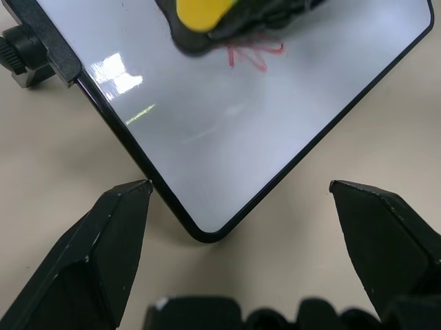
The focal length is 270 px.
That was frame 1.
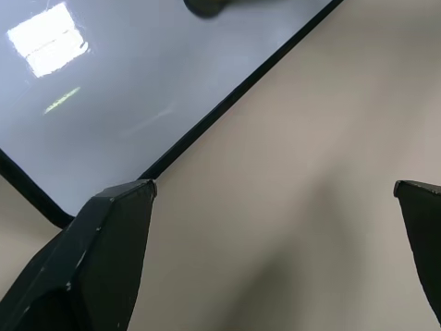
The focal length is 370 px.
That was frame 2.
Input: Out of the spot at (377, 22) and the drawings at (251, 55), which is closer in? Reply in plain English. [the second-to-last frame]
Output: Comparing the spot at (377, 22) with the drawings at (251, 55), the nearer to the camera is the drawings at (251, 55).
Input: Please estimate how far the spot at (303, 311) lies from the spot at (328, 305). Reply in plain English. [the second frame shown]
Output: In the real scene, the spot at (303, 311) and the spot at (328, 305) are separated by 0.9 centimeters, point to point.
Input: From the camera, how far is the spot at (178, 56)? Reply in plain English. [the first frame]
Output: The spot at (178, 56) sits 12.3 centimeters from the camera.
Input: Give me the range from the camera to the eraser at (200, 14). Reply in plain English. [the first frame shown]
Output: The camera is separated from the eraser at (200, 14) by 11.1 centimeters.
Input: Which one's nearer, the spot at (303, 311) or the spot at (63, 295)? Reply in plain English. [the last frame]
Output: Depth-wise, of the spot at (303, 311) and the spot at (63, 295), the nearer is the spot at (63, 295).
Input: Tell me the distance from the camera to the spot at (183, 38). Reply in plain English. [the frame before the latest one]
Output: From where the picture was taken, the spot at (183, 38) is about 12.1 centimeters away.
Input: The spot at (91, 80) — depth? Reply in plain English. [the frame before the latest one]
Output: The camera's distance to the spot at (91, 80) comes out to 10.8 centimeters.
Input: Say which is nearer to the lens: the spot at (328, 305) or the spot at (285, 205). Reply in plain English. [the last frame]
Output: From the camera's viewpoint, the closer of the spot at (328, 305) and the spot at (285, 205) is the spot at (328, 305).
